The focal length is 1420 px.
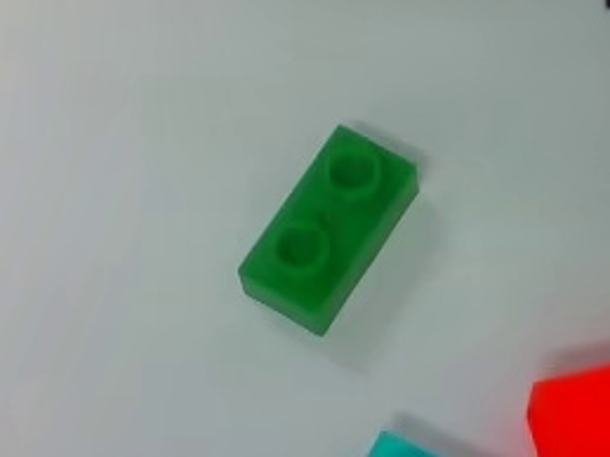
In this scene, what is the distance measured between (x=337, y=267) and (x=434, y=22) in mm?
55

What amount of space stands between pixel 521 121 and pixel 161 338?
0.237 feet

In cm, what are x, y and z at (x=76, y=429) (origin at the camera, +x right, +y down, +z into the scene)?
(-3.6, 3.2, 23.1)

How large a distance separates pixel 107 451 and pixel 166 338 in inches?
0.80

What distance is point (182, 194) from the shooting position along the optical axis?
246 mm

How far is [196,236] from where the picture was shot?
0.243 m

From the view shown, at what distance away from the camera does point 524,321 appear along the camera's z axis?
232mm

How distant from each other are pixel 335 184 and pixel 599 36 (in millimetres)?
58

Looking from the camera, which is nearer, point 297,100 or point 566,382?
point 566,382

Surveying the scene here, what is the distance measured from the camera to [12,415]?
0.232 m

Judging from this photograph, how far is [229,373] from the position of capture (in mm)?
232

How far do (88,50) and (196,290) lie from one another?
0.166 feet

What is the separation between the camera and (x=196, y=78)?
0.256 m

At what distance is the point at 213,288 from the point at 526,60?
0.069 metres

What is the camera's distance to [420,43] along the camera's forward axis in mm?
255

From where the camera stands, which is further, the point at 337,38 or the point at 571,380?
the point at 337,38

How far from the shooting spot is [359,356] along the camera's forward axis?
23.2 cm

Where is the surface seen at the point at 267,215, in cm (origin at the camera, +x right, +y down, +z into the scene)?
(-0.6, -0.2, 24.3)

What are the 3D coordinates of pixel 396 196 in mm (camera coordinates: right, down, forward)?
(15, -5, 233)

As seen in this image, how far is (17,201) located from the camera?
0.814 ft

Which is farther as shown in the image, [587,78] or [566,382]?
[587,78]
